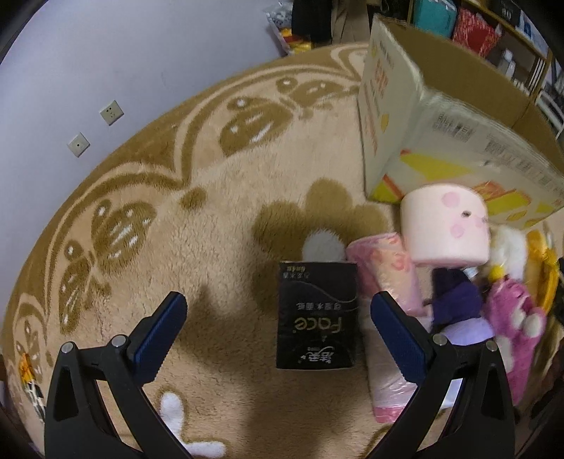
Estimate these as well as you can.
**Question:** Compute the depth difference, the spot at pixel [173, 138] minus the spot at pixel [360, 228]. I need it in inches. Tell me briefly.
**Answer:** About 2.5 in further away.

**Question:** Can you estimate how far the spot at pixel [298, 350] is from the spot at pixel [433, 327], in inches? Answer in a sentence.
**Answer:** I get 4.0 in.

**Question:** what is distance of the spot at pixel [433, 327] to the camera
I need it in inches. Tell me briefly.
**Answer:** About 4.7 in.

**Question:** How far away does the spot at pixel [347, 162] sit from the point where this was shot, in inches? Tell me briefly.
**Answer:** Roughly 7.2 in from the viewpoint.

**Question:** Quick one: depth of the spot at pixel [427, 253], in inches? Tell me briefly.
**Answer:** 4.5 in.

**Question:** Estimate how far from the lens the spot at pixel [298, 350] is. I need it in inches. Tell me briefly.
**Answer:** 4.3 in or so.

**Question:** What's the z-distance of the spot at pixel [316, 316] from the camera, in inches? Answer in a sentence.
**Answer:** The spot at pixel [316, 316] sits about 4.5 in away.

